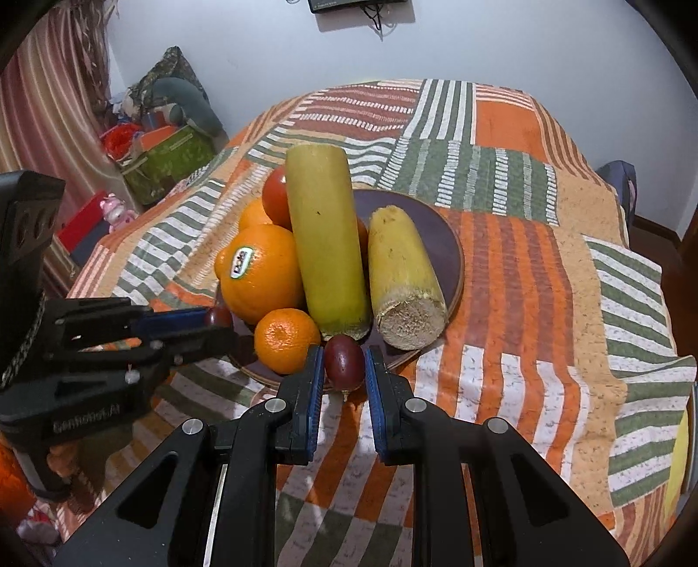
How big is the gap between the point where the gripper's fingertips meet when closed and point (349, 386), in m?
0.018

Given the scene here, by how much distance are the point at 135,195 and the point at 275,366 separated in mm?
1743

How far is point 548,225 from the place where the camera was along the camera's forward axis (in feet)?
0.625

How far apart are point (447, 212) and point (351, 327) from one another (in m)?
0.165

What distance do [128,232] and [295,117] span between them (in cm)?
32.7

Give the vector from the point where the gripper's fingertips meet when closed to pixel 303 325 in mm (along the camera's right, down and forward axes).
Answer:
(-21, -17, 12)

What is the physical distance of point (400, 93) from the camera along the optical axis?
393 millimetres

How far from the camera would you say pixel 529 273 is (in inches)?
6.31

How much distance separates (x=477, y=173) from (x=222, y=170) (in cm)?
38.0

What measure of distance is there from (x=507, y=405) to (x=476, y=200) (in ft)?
0.751

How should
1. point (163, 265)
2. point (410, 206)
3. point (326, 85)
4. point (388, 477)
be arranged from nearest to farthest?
1. point (388, 477)
2. point (410, 206)
3. point (163, 265)
4. point (326, 85)

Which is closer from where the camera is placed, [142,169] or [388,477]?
[388,477]

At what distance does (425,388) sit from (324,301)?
0.073 meters

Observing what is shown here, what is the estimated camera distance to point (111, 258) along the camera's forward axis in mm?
280

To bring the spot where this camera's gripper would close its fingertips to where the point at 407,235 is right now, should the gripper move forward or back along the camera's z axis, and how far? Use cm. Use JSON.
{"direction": "forward", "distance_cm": 2.4}

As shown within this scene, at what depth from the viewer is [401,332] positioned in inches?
4.89

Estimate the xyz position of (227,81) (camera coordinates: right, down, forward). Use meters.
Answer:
(-0.608, -1.108, 1.028)

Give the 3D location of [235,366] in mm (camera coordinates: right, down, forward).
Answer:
(-67, 49, 158)

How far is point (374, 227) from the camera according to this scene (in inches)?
6.72

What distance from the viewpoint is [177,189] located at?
0.864 meters

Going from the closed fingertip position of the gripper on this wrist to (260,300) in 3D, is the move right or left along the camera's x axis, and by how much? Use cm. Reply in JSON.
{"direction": "left", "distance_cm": 4.7}

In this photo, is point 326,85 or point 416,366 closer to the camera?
point 416,366

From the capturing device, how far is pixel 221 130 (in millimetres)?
1252

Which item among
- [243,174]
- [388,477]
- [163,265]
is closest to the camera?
[388,477]

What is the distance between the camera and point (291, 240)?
0.529 feet

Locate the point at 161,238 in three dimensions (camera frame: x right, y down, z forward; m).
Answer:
(-0.245, -0.068, 0.303)

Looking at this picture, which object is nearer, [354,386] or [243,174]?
[354,386]
